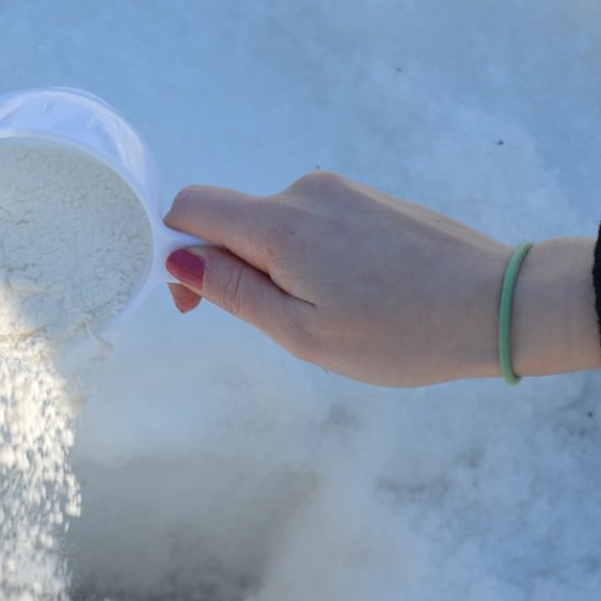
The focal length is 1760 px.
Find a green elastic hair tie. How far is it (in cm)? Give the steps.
Pixel: (507, 309)
Edge pixels: (503, 381), (518, 243)
Size in pixels = √((518 - 503)² + (381 - 243)²) = 139 px
Physical size ≈ 5.6 cm
Distance from the camera = focal length · physical size / size in pixels = 1760 · 5.6 / 139 = 70.9 cm
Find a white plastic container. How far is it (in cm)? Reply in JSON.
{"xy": [65, 130], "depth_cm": 72.7}
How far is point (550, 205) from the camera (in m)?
0.918
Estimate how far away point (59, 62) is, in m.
0.949
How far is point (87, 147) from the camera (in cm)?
72.2
